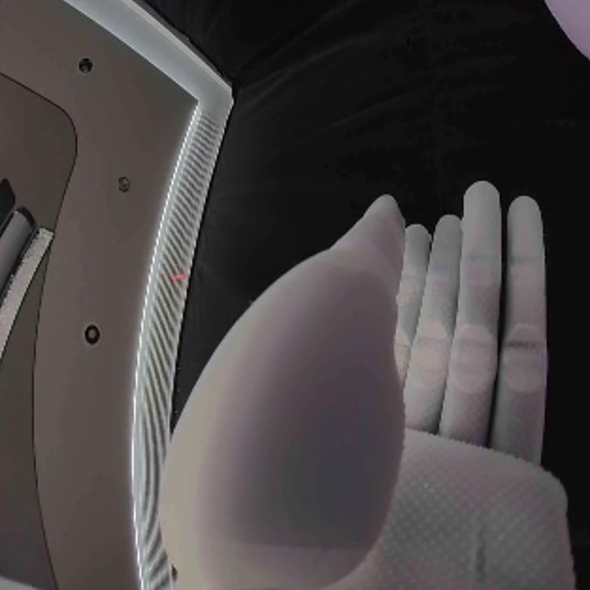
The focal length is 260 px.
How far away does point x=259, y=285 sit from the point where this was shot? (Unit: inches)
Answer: About 38in
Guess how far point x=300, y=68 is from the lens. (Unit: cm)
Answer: About 113cm
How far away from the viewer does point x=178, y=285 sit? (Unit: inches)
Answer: About 53in
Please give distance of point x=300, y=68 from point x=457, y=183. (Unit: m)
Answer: About 1.01m
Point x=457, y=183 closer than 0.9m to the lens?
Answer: Yes
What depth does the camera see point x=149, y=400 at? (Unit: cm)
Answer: About 120cm
